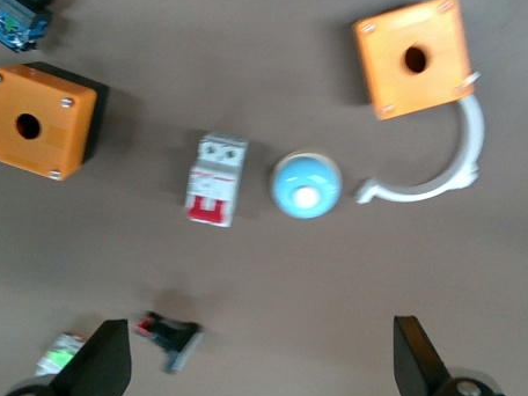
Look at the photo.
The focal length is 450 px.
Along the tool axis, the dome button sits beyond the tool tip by 239 mm.
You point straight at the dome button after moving 27 mm right and 13 mm up.
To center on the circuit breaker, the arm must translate left.
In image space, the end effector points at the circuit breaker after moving up.
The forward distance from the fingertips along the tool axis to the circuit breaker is 213 mm.
